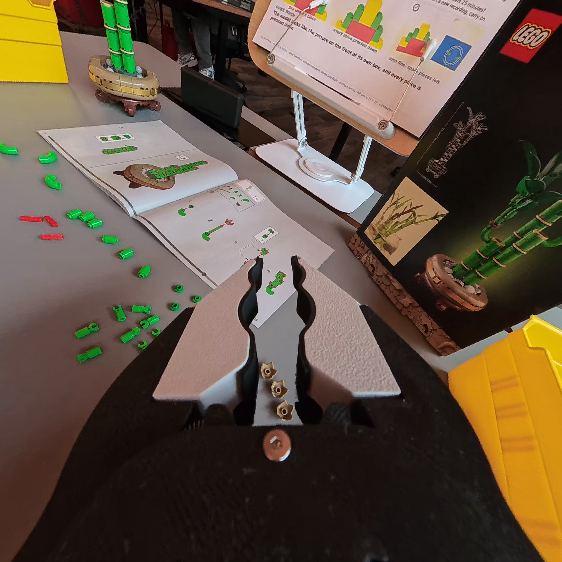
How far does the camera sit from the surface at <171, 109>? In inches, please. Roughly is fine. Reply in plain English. Its depth is about 18 inches.
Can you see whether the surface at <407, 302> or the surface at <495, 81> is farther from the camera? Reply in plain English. That's the surface at <407, 302>.
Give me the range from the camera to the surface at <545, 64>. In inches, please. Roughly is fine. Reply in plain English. About 7 inches from the camera.
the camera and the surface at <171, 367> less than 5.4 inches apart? Yep.
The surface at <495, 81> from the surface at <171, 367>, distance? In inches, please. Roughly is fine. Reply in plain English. I get 12 inches.
